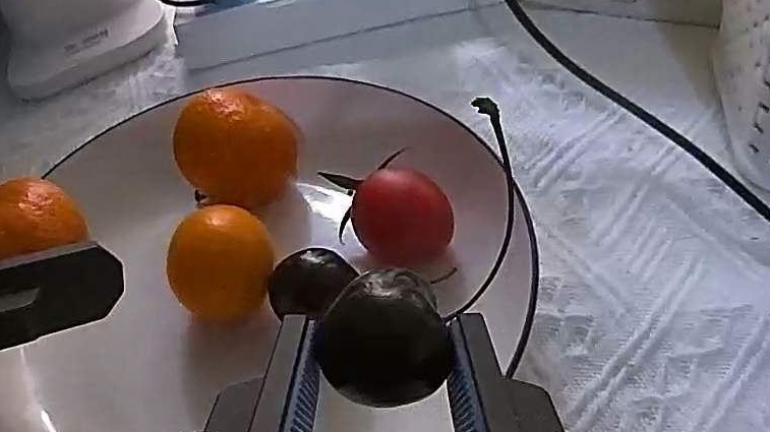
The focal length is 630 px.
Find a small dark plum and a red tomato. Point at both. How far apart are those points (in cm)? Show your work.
Small dark plum: at (311, 279), depth ~ 16.0 cm
Red tomato: at (403, 214), depth ~ 17.8 cm
Gap in the image plane ~ 2.9 cm
Depth gap = 17.8 - 16.0 = 1.8 cm
Distance = sqrt(gap in the image plane**2 + depth gap**2) = sqrt(2.9**2 + 1.8**2) = 3.4 cm
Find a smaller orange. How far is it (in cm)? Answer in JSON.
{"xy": [220, 261], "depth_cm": 16.4}
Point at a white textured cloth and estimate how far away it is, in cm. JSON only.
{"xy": [696, 317], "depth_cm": 16.5}
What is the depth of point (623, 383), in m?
0.156
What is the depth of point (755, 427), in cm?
13.6
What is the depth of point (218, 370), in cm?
17.0
